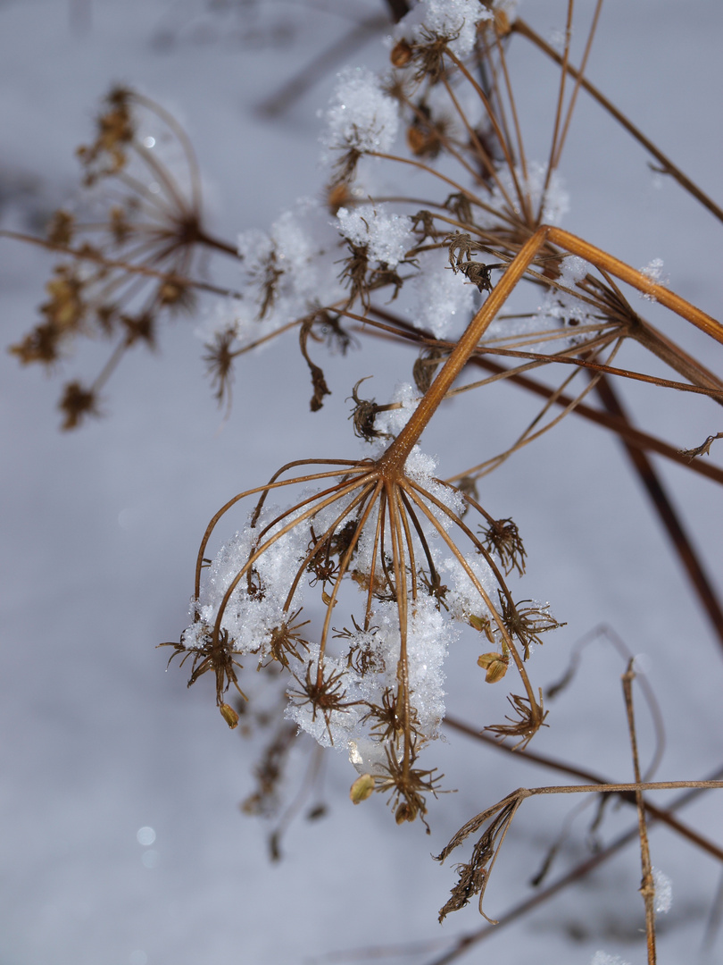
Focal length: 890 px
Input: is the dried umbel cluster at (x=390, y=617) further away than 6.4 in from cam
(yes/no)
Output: no
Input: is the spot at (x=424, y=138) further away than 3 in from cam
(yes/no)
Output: yes
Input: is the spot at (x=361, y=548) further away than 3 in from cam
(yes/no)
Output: yes
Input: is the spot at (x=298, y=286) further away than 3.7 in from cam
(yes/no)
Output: yes
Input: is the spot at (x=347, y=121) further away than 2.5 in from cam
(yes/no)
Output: yes
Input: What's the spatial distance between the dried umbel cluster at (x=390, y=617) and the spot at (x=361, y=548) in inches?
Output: 0.4
